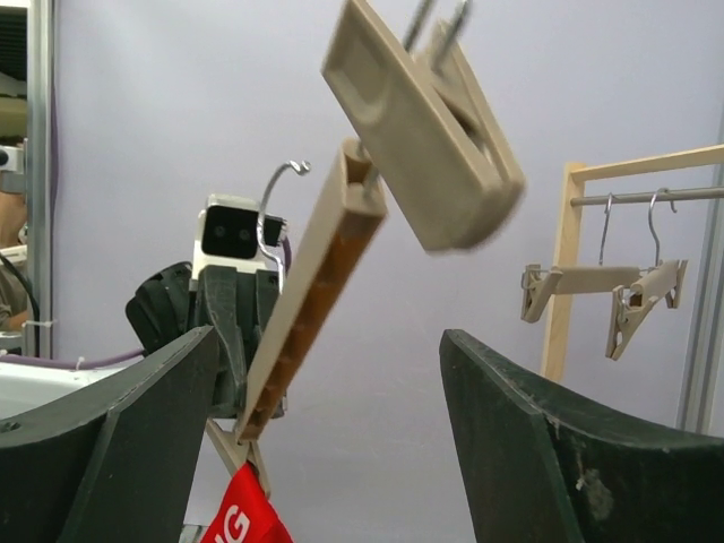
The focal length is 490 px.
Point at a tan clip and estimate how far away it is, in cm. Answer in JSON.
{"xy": [456, 183], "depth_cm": 8.4}
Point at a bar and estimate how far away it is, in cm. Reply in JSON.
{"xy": [699, 195], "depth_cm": 44.1}
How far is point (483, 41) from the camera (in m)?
0.71
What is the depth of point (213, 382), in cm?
14.4
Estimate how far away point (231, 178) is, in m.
0.73
